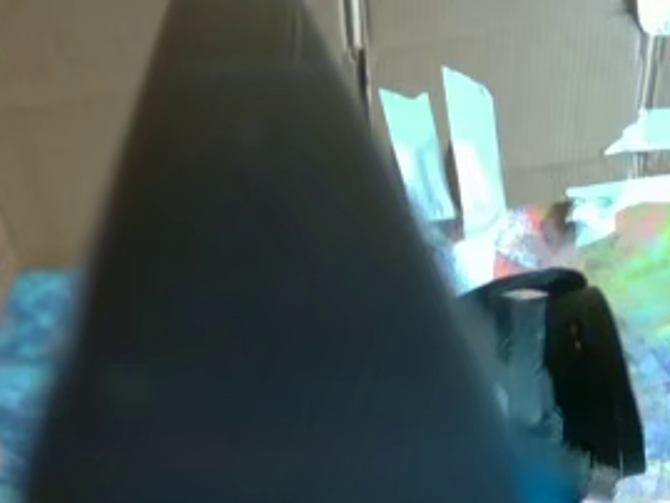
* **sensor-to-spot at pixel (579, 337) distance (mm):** 236
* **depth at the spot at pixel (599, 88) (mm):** 924
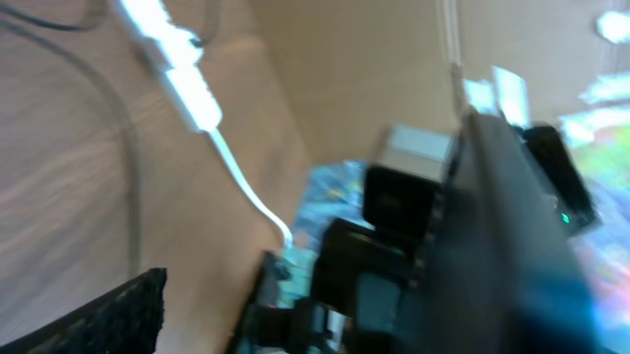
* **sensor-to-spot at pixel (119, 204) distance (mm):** 375
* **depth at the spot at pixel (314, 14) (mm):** 752
